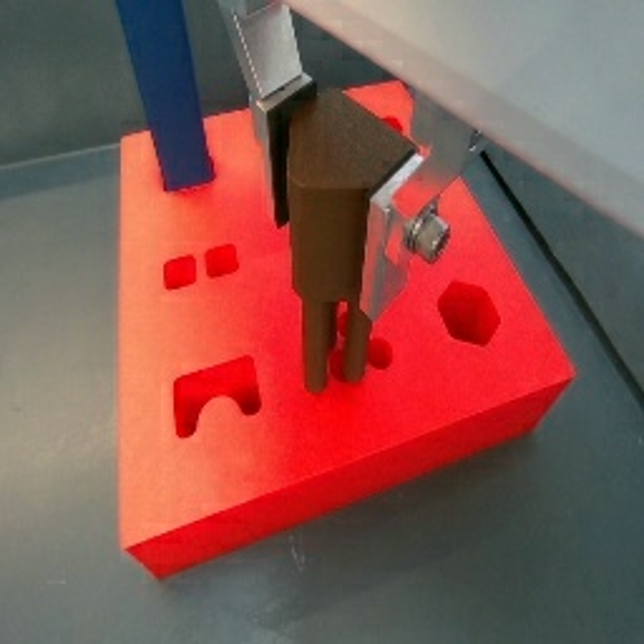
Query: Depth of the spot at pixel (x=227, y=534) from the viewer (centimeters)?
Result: 19.2 cm
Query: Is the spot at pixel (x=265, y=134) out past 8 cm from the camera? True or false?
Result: true
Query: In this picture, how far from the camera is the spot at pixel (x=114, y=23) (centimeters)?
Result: 32.6 cm
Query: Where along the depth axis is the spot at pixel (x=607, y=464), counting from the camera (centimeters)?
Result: 23.4 cm
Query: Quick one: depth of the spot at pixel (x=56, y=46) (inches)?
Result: 12.7 in
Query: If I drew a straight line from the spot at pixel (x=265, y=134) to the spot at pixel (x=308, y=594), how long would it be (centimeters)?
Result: 16.7 cm
